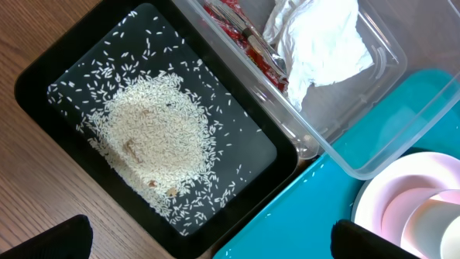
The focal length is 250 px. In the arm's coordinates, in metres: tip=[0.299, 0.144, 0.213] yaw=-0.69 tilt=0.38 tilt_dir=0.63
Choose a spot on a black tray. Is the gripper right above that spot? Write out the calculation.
Black tray: at (65, 55)
Going straight down, the gripper lands at: (194, 152)
Offset right in the image ≈ -0.144 m
Offset up in the image ≈ 0.110 m
Image right, in the arm's axes = (cos(yaw), sin(yaw)) = (cos(-0.69), sin(-0.69)) = (0.771, -0.637)
Image up, in the arm's axes = (-sin(yaw), cos(yaw)) = (0.637, 0.771)
Move = offset right · image right + offset up · image up = -0.144 · (0.771, -0.637) + 0.110 · (0.637, 0.771) = (-0.041, 0.177) m
Target = tip + move = (0.299, 0.144) + (-0.041, 0.177) = (0.258, 0.321) m
Distance to move = √((-0.041)² + 0.177²) = 0.182 m
Lined up (within 0.02 m)? 0.182 ≥ 0.02, so no
